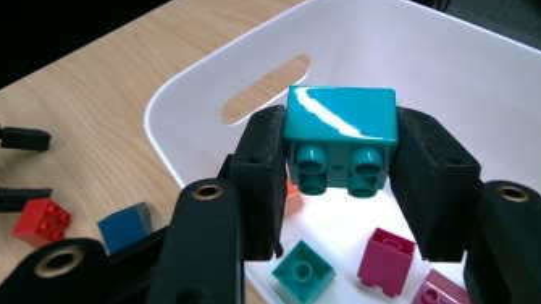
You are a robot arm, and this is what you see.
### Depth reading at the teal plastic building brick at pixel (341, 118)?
about 9.8 cm

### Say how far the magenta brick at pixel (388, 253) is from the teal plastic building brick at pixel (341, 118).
about 16.1 cm

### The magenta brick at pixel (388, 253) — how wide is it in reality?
about 2.9 cm

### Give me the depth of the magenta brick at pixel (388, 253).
about 22.8 cm

